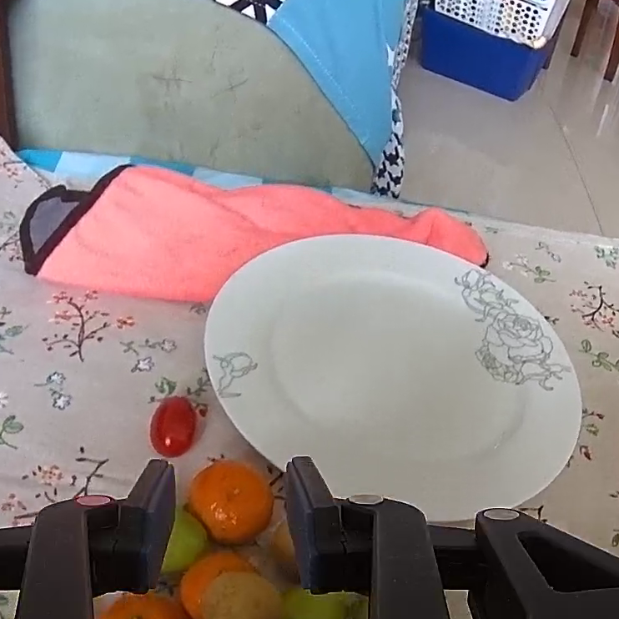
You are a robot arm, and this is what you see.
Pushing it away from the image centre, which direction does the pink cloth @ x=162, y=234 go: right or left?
left
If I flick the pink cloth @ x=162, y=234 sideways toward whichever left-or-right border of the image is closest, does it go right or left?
left
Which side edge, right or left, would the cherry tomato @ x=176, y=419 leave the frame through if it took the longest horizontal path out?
right
